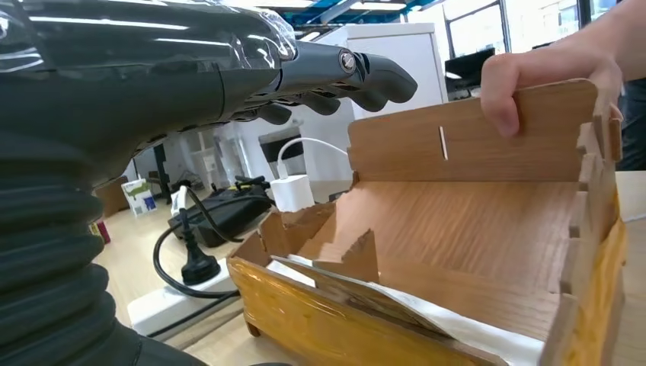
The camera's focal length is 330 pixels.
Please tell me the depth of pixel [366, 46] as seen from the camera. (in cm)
Roughly 41.9 centimeters

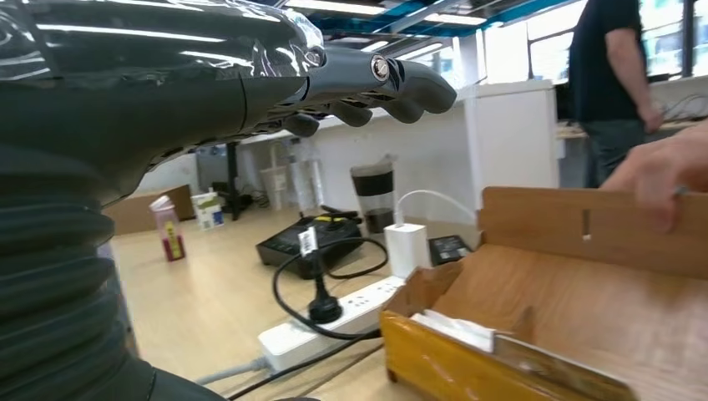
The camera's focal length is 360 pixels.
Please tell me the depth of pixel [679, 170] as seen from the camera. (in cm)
Roughly 24.8 centimeters

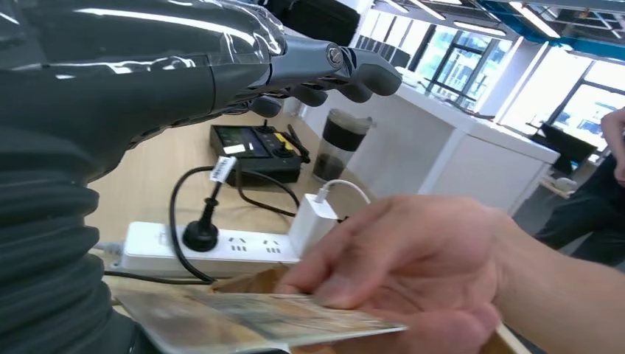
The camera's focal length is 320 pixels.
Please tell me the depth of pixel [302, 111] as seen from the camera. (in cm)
Roughly 109.0 centimeters

